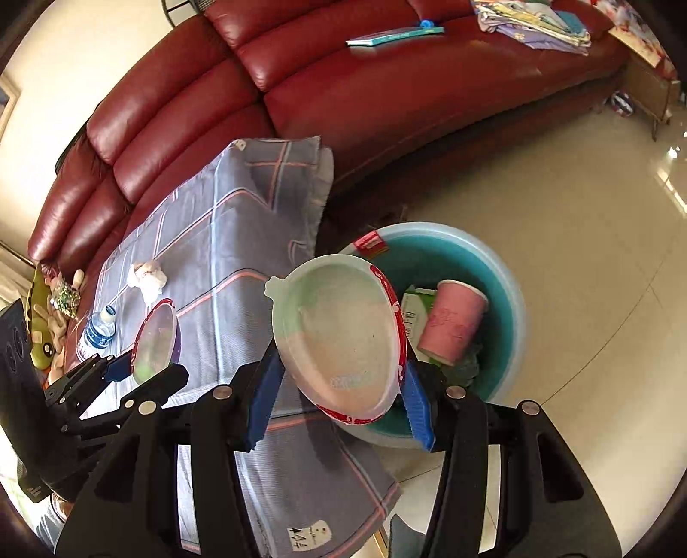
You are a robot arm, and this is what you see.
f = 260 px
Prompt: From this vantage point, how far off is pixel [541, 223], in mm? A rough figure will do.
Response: It's 606 millimeters away.

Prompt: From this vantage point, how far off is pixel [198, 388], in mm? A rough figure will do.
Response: It's 239 millimeters away.

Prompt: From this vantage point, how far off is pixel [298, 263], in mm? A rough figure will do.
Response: It's 410 millimeters away.

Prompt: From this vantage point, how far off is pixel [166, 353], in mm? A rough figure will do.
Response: It's 152 millimeters away.

